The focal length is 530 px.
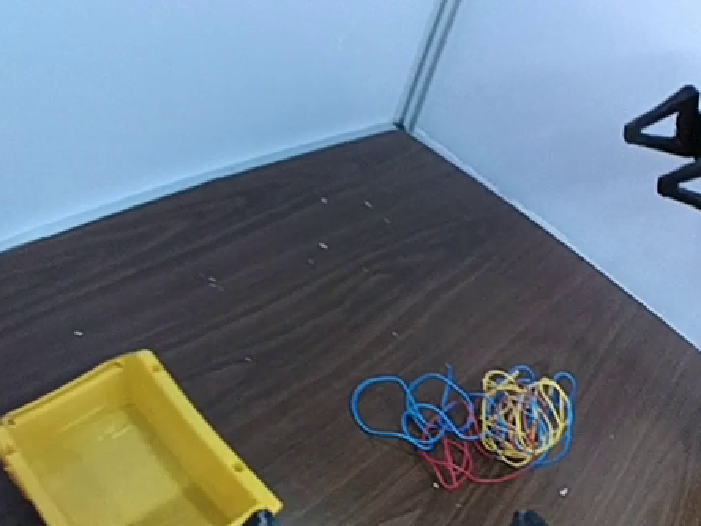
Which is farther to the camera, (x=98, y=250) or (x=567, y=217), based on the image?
(x=567, y=217)

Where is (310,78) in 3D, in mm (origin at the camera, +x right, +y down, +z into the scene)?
(-57, -250, 692)

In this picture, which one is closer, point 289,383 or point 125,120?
point 289,383

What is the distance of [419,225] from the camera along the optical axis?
0.671 meters

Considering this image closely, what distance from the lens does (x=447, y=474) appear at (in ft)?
1.354

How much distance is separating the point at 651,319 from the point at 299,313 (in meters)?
0.485

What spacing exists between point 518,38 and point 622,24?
0.547 ft

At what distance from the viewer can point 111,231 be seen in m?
0.526

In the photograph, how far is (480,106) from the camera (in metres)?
0.819

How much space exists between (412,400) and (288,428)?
117 mm

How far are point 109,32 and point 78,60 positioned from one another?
0.041 meters

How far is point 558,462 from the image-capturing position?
1.461 ft

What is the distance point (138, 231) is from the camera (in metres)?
0.535

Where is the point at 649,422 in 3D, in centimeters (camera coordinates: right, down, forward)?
(32.8, 17.8, 50.5)

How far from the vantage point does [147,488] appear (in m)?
0.342

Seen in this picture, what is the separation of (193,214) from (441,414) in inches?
13.48

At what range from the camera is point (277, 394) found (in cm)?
43.5

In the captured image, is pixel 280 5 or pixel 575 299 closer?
pixel 280 5

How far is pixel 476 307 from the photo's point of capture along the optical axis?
1.906 feet

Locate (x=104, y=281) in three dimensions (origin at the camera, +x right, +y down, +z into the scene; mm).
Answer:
(-236, 18, 474)

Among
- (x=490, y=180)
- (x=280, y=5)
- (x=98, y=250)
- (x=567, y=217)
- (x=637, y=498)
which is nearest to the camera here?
(x=637, y=498)

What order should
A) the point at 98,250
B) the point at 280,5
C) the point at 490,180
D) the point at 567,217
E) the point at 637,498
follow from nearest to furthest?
the point at 637,498
the point at 98,250
the point at 280,5
the point at 567,217
the point at 490,180

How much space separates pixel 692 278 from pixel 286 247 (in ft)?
1.889
